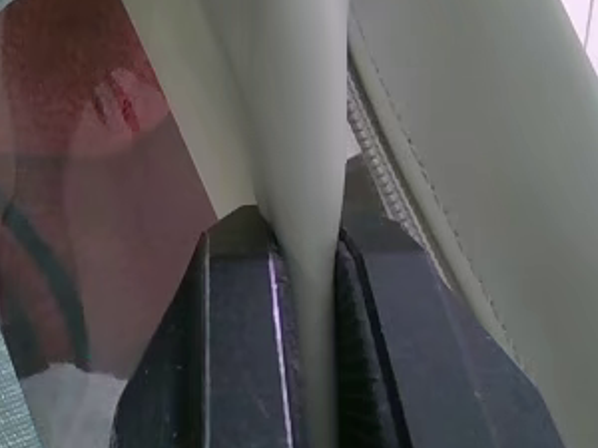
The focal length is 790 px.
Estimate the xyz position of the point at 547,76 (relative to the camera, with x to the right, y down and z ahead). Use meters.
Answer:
(0.031, -0.019, 0.102)

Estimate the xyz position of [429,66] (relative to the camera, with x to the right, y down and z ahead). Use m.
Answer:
(0.017, -0.021, 0.106)

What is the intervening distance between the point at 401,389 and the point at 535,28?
0.06 meters

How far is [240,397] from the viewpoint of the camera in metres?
0.06

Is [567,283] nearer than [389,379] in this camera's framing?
No

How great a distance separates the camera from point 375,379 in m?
0.07

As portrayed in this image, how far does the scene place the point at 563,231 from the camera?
3.91 inches

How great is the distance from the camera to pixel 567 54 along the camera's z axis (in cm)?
10.2

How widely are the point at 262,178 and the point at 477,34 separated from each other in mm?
40

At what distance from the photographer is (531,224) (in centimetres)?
10.1

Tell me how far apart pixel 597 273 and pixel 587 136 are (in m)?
0.02

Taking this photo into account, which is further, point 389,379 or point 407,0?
point 407,0

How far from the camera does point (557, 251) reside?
0.10 m

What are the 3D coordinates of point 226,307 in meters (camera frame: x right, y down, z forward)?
(-0.006, 0.007, 0.068)

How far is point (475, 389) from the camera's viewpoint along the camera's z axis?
0.07 meters

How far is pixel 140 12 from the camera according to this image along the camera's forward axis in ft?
0.31

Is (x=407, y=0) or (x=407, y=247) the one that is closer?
(x=407, y=247)

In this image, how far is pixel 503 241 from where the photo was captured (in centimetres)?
10.2

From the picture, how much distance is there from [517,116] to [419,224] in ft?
0.06

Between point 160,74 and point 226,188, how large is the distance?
0.02 meters

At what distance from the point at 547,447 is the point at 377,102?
56 mm
